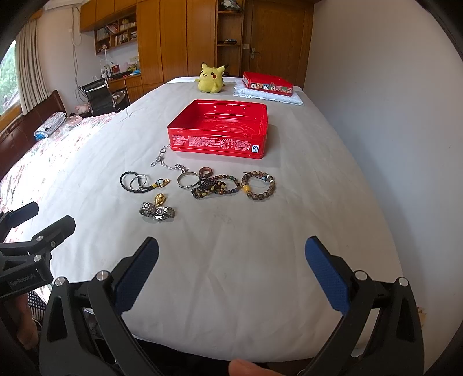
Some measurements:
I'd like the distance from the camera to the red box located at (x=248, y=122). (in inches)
About 22.4 in

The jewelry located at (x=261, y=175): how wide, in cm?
About 6.7 cm

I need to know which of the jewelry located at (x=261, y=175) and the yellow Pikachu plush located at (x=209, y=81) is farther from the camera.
The yellow Pikachu plush

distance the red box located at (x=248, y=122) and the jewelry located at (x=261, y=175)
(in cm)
About 27.6 cm

